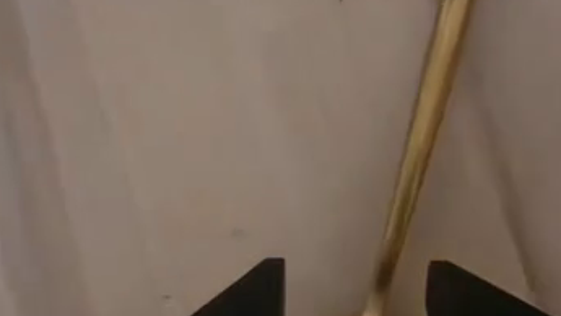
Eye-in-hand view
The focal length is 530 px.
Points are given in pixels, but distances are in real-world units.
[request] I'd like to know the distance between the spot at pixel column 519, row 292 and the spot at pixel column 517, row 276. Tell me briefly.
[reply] Somewhere around 4 mm.
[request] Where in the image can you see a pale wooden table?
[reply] column 39, row 114
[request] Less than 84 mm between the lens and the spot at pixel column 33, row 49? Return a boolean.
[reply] False
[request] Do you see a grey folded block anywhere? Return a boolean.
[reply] False
